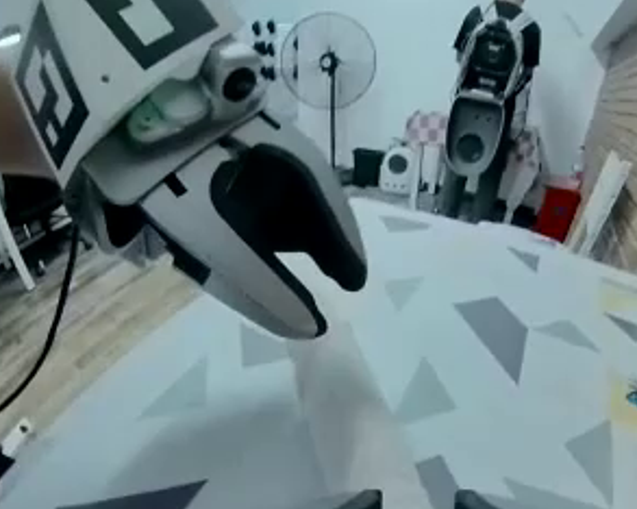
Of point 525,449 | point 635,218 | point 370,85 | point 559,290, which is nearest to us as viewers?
point 525,449

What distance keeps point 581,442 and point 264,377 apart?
10.18 inches

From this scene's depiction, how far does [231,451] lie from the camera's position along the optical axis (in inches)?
8.04

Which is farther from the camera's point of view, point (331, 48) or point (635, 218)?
point (331, 48)

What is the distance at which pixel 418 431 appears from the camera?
19.8 centimetres

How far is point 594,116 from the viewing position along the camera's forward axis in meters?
1.744

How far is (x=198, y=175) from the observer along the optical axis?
159mm

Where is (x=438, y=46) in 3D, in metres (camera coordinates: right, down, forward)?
(0.826, -1.695, 2.416)

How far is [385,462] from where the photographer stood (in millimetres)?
182

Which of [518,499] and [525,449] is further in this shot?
[525,449]

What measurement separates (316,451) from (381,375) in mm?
83

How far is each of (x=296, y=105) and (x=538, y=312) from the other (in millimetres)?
3510

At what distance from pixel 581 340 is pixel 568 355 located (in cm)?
3.5

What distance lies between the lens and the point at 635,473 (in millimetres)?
126

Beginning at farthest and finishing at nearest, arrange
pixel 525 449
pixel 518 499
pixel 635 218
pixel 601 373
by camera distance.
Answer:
pixel 635 218 → pixel 601 373 → pixel 525 449 → pixel 518 499

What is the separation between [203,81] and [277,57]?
12.674ft

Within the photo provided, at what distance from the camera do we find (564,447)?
0.162 m

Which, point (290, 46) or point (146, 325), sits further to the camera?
point (290, 46)

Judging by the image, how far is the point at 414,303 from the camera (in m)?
0.331

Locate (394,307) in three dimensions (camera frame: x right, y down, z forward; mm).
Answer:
(76, 53, 327)

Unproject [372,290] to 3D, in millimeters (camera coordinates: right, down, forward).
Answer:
(58, 38, 356)

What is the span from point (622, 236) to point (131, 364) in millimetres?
1132

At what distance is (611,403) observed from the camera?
18.3 cm
